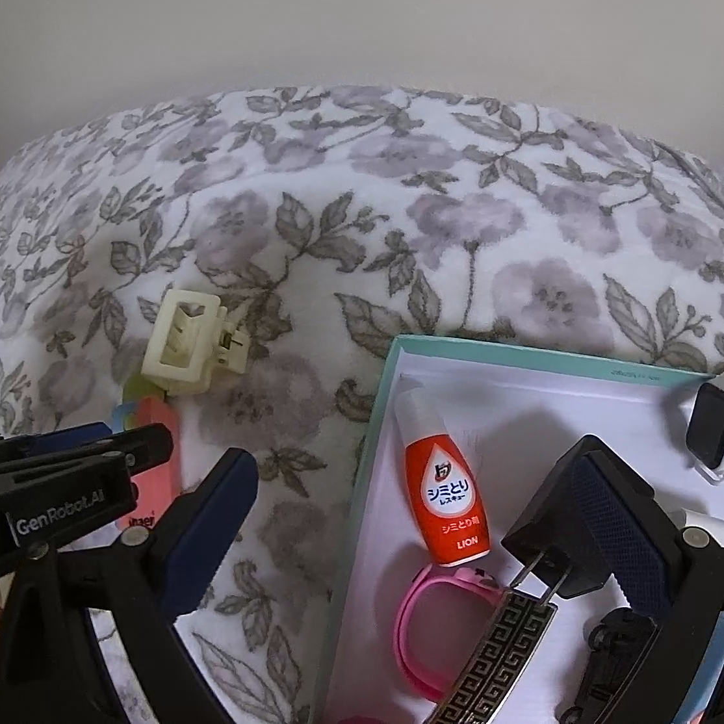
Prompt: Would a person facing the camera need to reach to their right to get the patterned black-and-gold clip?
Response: No.

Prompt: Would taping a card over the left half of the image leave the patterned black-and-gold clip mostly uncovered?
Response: Yes.

